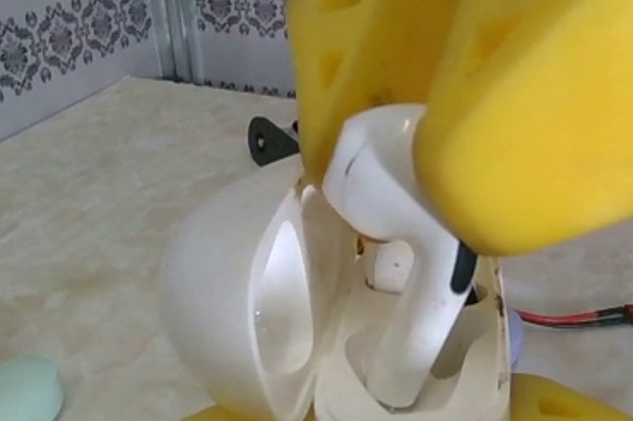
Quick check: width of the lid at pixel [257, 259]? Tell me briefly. The lid at pixel [257, 259]: about 0.020 metres.
